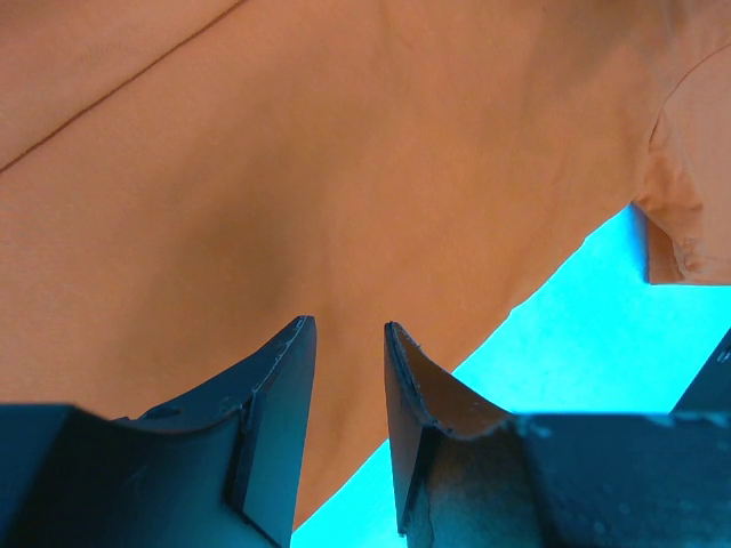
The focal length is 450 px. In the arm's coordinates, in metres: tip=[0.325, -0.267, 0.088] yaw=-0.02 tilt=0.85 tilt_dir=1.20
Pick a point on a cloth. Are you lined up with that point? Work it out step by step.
Cloth: at (230, 168)
Going straight down, the gripper lands at: (301, 301)
Offset right in the picture: about -0.031 m
Offset up in the picture: about 0.059 m
Picture right, in the arm's axes = (cos(yaw), sin(yaw)) = (cos(-0.02), sin(-0.02)) = (1.000, -0.020)
Picture up, in the arm's axes = (-sin(yaw), cos(yaw)) = (0.020, 1.000)
Move = offset right * picture right + offset up * picture up = -0.031 * (1.000, -0.020) + 0.059 * (0.020, 1.000) = (-0.030, 0.060) m
New position = tip + move = (0.325, -0.267) + (-0.030, 0.060) = (0.295, -0.207) m
Distance to move = sqrt((-0.030)^2 + 0.060^2) = 0.067 m
Lined up (within 0.02 m)? 0.067 >= 0.02, so no
